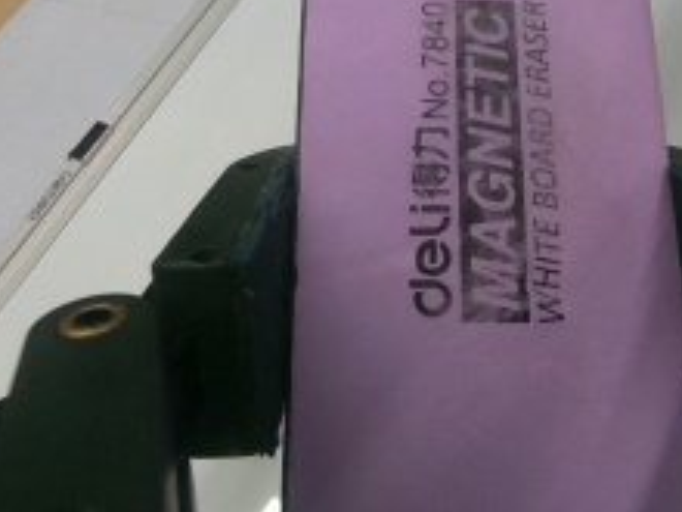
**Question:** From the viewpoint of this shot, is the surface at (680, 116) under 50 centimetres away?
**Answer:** yes

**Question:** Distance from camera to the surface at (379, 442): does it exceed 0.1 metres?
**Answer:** no

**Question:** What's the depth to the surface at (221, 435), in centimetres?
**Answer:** 8.2 centimetres

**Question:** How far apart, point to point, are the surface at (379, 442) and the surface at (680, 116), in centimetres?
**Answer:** 18.4 centimetres

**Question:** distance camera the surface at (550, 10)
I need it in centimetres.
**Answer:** 9.6 centimetres

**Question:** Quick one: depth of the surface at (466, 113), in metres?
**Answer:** 0.093 metres

